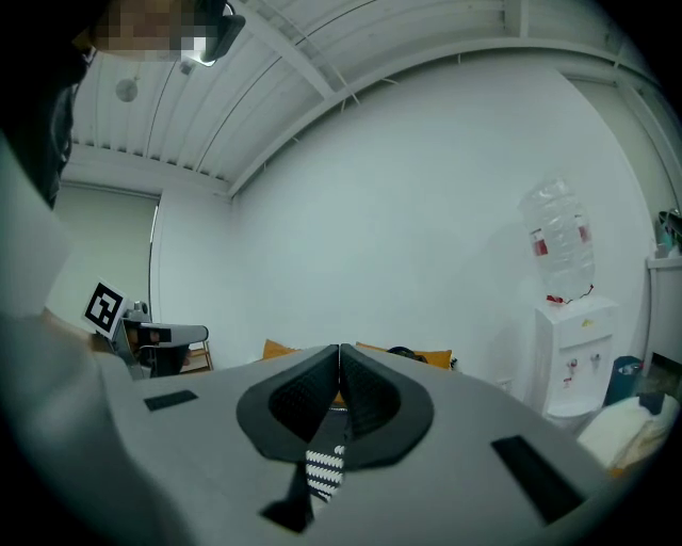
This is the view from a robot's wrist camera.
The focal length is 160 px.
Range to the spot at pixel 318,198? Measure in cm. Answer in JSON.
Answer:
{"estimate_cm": 123.5}
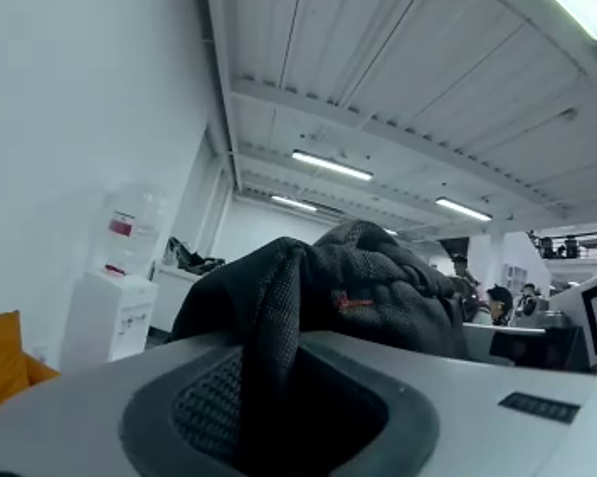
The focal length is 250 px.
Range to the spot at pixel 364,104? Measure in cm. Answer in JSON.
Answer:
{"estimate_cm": 244.4}
